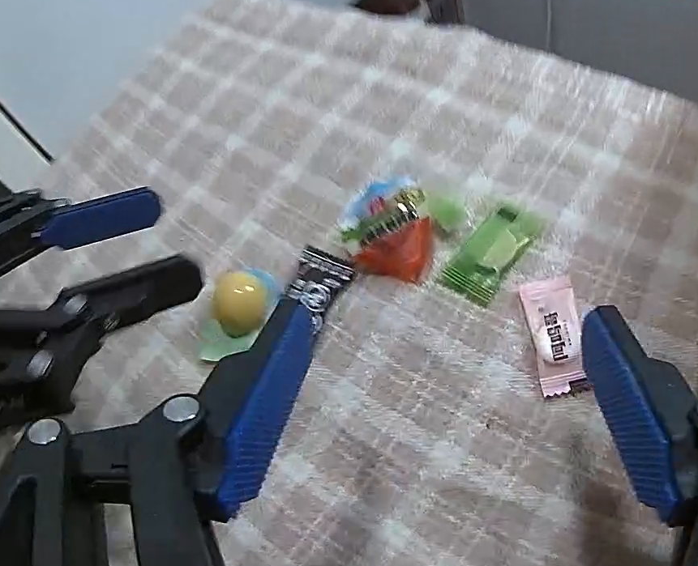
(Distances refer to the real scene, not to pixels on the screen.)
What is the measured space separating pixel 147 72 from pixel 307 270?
232 mm

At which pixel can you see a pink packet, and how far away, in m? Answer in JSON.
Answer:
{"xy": [553, 338], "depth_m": 0.178}

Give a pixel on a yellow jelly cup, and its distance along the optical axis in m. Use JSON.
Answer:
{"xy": [239, 301], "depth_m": 0.214}

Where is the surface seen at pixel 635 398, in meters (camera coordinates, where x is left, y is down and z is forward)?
(-0.049, 0.023, 0.077)

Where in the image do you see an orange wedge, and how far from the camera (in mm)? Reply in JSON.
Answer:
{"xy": [400, 253], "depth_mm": 205}

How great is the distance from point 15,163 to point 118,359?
0.200 m

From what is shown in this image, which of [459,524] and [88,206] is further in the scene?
[88,206]

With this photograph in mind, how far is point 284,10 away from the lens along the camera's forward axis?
1.051 feet

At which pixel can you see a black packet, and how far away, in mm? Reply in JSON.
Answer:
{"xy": [320, 288], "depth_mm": 214}

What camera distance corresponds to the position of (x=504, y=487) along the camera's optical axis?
6.59 inches

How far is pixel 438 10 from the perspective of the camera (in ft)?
2.193

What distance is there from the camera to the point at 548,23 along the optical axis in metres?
0.621

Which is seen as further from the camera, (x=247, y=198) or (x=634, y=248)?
(x=247, y=198)

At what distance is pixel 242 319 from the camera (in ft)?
0.706

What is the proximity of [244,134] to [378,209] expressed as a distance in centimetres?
11.5

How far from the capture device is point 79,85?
0.331 m

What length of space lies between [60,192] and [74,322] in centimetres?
23.5

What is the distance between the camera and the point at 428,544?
16.7 centimetres

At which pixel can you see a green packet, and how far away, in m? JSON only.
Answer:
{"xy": [491, 253], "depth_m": 0.200}

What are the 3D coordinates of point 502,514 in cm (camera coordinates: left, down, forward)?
(-5.1, 8.7, 16.4)

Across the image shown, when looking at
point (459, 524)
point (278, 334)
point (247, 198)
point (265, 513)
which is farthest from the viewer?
point (247, 198)

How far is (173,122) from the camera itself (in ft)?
0.998
